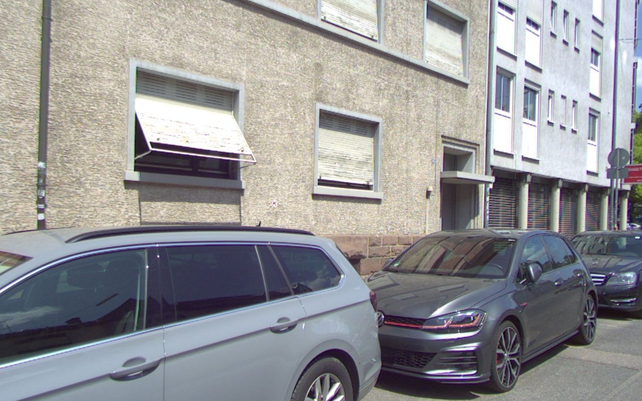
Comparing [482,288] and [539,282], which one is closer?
[482,288]

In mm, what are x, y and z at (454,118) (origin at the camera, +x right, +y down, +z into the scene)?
(3237, -1929, 12725)

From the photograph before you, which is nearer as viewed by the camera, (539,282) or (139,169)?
(539,282)

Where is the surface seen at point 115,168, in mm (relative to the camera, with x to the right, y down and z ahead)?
(-2818, -423, 6512)

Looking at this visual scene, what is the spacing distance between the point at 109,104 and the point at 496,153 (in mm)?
10984

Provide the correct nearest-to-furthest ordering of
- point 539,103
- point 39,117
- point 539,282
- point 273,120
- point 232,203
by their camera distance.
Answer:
point 539,282, point 39,117, point 232,203, point 273,120, point 539,103

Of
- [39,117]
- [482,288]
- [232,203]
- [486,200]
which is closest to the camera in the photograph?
[482,288]

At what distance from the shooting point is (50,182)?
19.4 ft

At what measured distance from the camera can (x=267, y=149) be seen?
27.7ft

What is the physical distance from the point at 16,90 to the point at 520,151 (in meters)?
13.6

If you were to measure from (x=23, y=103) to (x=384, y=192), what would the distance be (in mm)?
7078

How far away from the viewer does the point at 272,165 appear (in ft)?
27.9

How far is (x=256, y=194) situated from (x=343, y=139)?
2.53 metres

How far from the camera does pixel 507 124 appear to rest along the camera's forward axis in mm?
14956

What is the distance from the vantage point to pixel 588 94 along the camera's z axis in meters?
19.1

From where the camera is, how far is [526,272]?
5.12 meters

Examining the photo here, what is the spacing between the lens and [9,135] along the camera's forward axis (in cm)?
558

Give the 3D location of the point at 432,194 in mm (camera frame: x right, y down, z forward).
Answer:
(2582, -133, 11997)

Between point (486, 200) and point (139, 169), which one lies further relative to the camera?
point (486, 200)

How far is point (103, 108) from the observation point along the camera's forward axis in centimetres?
642

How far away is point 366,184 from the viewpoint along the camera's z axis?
10632 millimetres

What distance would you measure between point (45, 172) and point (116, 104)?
133 cm

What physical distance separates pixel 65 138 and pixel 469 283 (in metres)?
5.06
